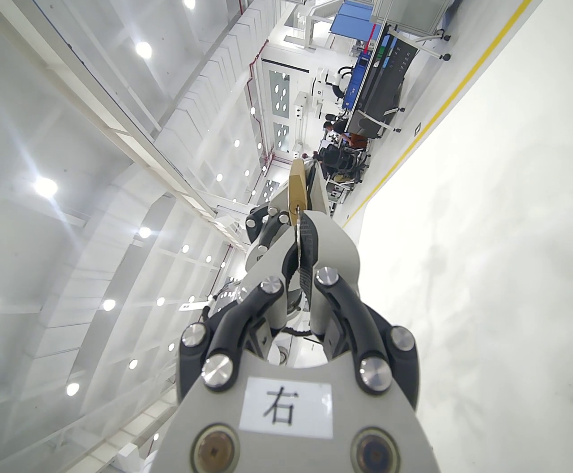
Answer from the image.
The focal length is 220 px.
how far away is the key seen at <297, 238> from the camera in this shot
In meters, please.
~0.119 m
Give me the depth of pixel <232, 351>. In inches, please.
~2.5 in
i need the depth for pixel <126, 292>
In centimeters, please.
~363.2 cm
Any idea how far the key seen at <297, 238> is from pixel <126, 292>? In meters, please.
~4.709 m
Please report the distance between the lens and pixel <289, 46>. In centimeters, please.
~496.8 cm
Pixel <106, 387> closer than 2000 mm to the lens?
no
